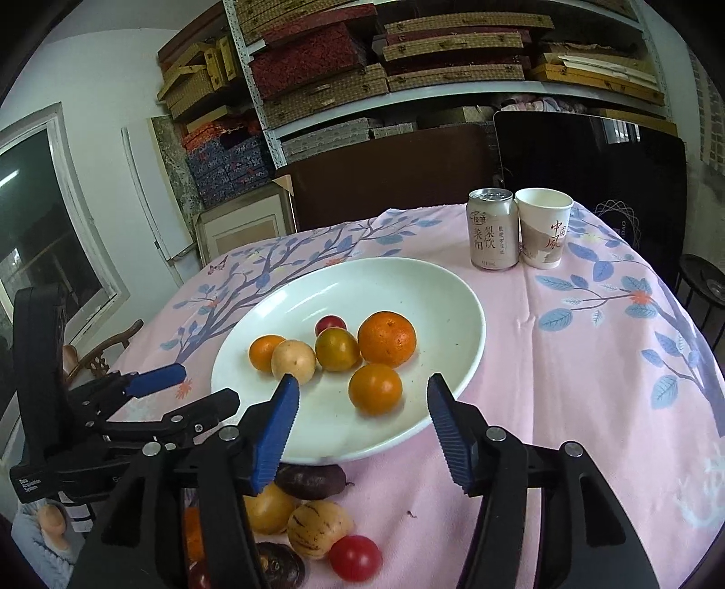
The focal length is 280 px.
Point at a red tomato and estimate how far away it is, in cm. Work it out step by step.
Pixel: (331, 320)
Edges: (315, 327), (343, 320)
Size in pixels = √((343 − 315)² + (327 − 320)²) = 29 px
Physical size ≈ 2.8 cm
Distance = focal length × physical size / size in pixels = 280 × 2.8 / 29 = 27.0 cm
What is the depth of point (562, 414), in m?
0.149
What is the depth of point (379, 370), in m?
0.186
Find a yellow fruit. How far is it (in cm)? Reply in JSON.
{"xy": [293, 356], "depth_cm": 22.4}
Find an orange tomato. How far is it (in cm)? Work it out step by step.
Pixel: (376, 387)
Edges: (348, 389), (402, 389)
Size in pixels = 402 − 348 = 54 px
Physical size ≈ 3.7 cm
Distance = focal length × physical size / size in pixels = 280 × 3.7 / 54 = 19.2 cm
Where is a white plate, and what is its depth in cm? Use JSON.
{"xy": [444, 311], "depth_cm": 26.2}
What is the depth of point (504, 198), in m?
0.267
